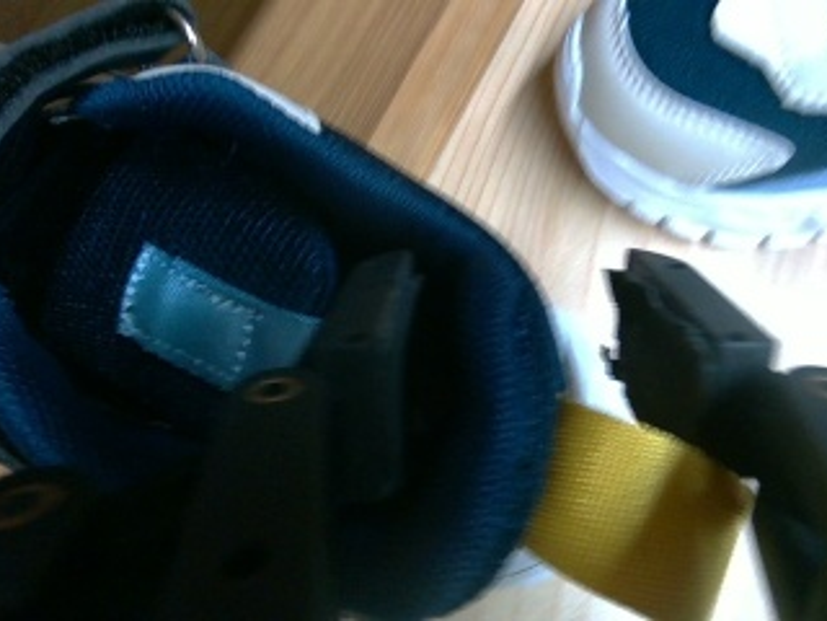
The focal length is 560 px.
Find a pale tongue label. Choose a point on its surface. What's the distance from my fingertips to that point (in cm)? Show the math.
Where the fingertips would meet: at (505, 286), depth ≈ 10.8 cm
Pale tongue label: at (228, 337), depth ≈ 11.9 cm
Forward = object depth − fingertip depth = 11.9 − 10.8 = 1.1 cm
Right of the fingertips ≈ -5.8 cm
Down from the fingertips ≈ 1.0 cm
Straight-line distance = √(forward² + right² + down²) = √(1.1² + (-5.8)² + 1.0²) = 6.0 cm
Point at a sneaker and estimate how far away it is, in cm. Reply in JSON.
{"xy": [768, 117], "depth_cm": 14.0}
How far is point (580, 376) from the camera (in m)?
0.173
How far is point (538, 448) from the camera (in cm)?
8.4
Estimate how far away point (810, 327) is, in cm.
17.7
